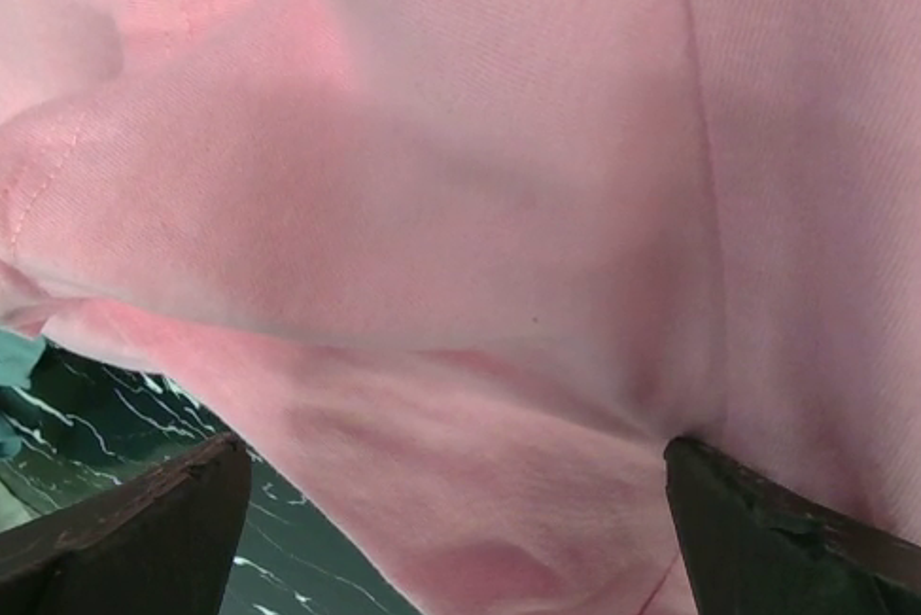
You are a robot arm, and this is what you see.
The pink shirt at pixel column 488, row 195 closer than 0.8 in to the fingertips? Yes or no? No.
